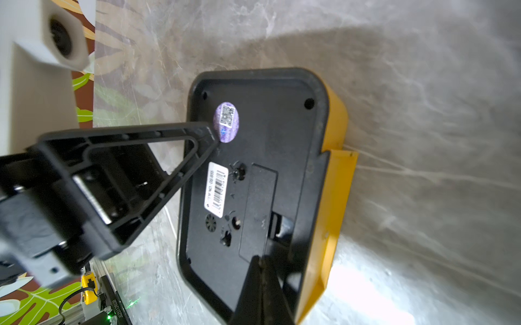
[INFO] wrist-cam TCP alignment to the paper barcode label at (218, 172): Left: 1.1 inches, then up: 1.1 inches
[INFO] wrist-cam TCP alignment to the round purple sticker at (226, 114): Left: 0.8 inches, then up: 2.4 inches
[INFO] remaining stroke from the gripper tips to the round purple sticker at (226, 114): 2.0 inches
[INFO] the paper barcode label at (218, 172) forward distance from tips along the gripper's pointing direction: 1.6 inches
